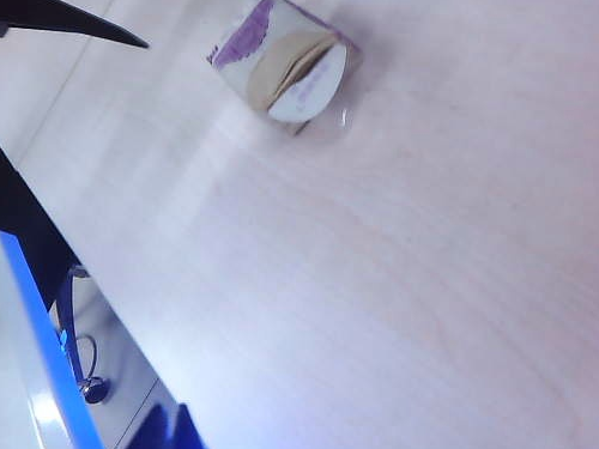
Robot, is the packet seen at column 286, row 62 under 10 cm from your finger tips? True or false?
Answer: false
